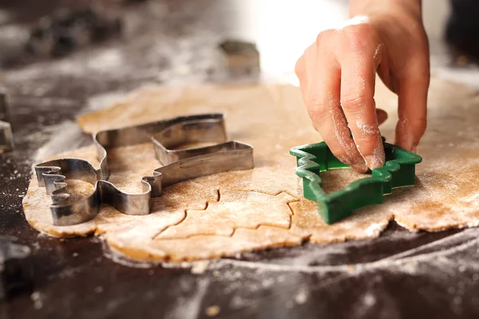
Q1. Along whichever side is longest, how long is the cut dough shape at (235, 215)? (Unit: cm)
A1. 7.8 cm, roughly.

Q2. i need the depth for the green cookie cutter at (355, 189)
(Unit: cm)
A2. The camera is 39.5 cm from the green cookie cutter at (355, 189).

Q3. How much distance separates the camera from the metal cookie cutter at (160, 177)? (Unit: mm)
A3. Depth: 430 mm.

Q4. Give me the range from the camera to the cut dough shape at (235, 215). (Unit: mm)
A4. About 409 mm from the camera.

